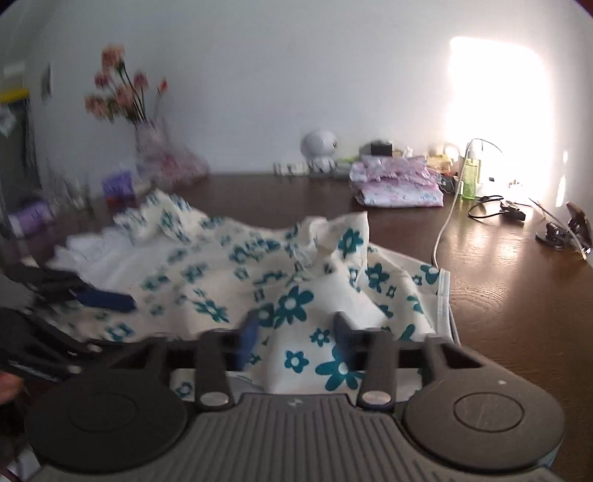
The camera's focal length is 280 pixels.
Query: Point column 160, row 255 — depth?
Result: 33.5cm
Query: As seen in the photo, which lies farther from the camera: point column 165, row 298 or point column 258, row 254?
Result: point column 258, row 254
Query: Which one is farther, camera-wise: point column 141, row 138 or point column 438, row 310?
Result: point column 141, row 138
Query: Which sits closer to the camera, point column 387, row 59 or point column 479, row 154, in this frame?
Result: point column 479, row 154
